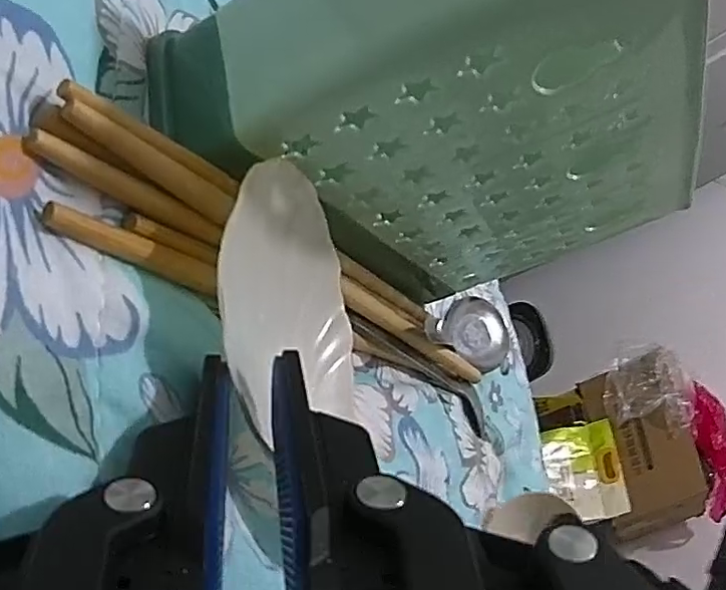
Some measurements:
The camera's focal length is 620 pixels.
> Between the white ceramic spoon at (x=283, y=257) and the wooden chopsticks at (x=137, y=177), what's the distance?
Approximately 4.4 centimeters
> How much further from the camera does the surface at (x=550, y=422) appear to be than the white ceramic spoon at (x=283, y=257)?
Approximately 163.6 centimeters
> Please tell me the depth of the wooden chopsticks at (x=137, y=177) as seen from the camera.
Approximately 12.0 centimeters
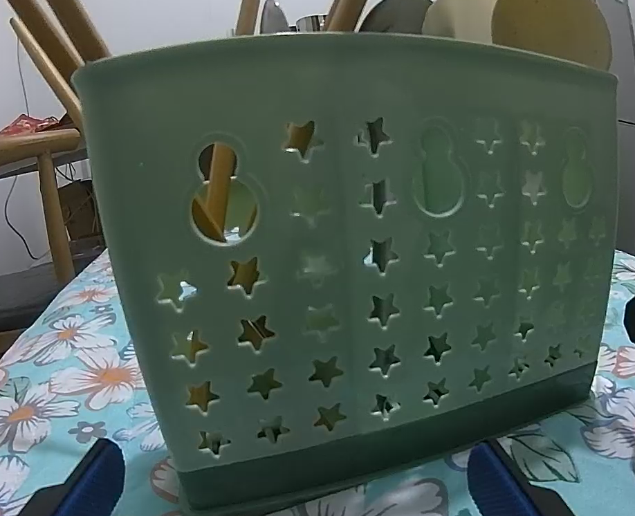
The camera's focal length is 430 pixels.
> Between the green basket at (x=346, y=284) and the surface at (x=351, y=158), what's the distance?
Approximately 3.3 centimeters
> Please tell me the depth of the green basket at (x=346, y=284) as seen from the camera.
Approximately 11.3 centimeters
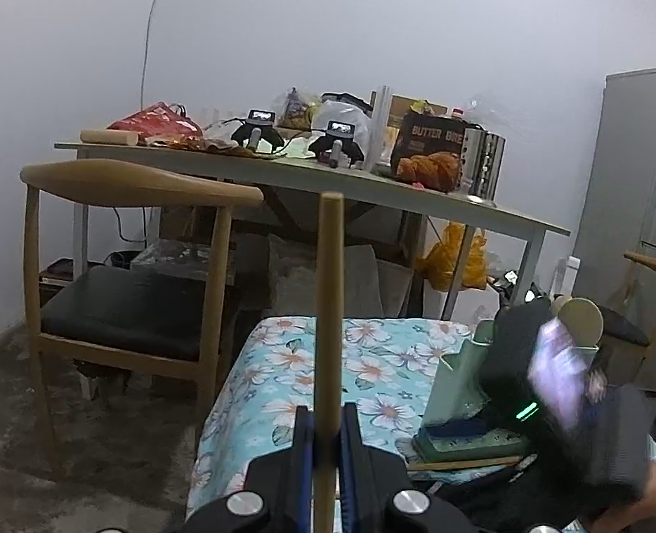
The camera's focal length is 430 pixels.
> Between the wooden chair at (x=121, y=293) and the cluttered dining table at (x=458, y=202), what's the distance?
Approximately 75.1 centimeters
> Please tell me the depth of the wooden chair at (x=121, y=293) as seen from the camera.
Approximately 87.2 centimeters
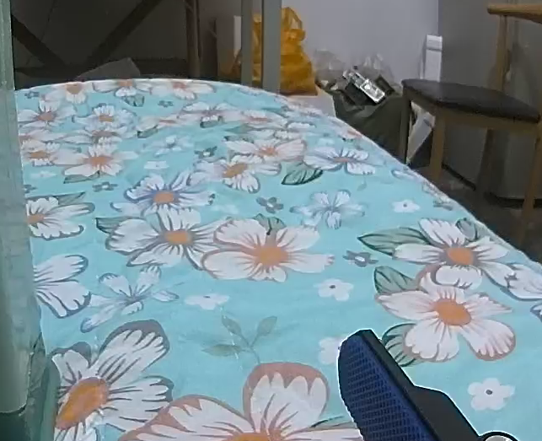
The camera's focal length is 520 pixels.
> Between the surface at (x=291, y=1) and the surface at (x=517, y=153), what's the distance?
Approximately 104.2 centimeters
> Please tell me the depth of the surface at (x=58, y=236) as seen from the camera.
Approximately 25.9 centimeters
